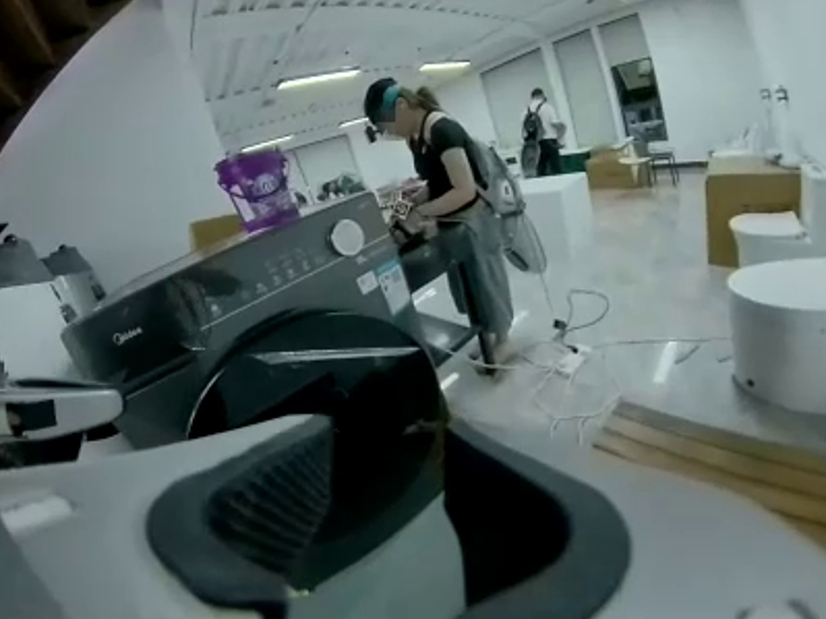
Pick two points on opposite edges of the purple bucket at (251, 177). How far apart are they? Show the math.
True size ≈ 12.5 cm
Opposite edges: (231, 196), (286, 184)
Apparent size = √((286 - 231)² + (196 - 184)²) = 56 px
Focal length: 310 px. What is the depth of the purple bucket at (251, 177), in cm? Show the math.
Distance from the camera = focal length × true size / apparent size = 310 × 12.5 / 56 = 69.2 cm
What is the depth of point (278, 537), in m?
0.072
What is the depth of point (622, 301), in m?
1.702
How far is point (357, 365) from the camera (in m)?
0.523
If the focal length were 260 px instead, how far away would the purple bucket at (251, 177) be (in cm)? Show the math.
Distance from the camera = focal length × true size / apparent size = 260 × 12.5 / 56 = 58.0 cm
